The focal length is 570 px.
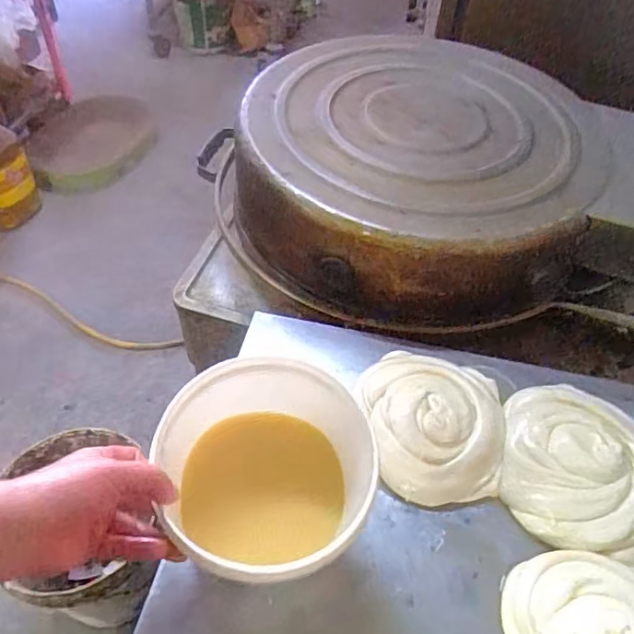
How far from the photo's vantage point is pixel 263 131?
0.869m

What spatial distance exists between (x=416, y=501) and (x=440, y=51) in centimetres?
84.3

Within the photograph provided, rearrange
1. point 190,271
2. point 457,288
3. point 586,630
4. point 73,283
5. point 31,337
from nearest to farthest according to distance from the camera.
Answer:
point 586,630
point 457,288
point 190,271
point 31,337
point 73,283

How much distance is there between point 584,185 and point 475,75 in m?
0.324

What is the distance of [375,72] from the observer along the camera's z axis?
3.280 feet

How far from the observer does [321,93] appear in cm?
95.3

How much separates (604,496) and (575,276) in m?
0.329

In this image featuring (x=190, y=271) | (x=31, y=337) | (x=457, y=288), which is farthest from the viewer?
(x=31, y=337)

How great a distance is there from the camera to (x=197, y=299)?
966 millimetres

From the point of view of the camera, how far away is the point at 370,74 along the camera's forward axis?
3.269 feet

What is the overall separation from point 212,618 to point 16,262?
180.8 cm

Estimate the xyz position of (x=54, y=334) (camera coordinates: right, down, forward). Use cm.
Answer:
(-84.3, 5.5, 182.3)

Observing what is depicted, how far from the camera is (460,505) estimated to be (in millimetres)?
621

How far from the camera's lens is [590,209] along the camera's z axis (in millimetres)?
774

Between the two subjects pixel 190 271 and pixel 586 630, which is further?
pixel 190 271

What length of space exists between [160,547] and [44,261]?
1848 millimetres

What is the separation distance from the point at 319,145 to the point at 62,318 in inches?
53.64

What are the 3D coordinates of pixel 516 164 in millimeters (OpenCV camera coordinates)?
(294, -224, 834)

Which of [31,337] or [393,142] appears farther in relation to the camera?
[31,337]

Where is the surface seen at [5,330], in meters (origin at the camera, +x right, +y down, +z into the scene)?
(-0.988, 0.042, 1.800)

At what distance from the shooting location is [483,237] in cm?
74.0

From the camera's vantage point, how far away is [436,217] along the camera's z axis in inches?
30.09

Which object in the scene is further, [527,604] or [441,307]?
[441,307]
